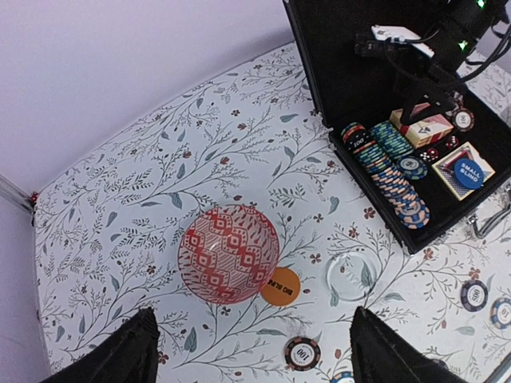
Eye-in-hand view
| the pink patterned bowl @ (227, 258)/the silver handle @ (485, 230) closer to jaws | The pink patterned bowl. |
| the orange disc @ (281, 291) camera distance | 0.31 meters. |
| required lateral move for the orange disc @ (281, 291) | Right. |
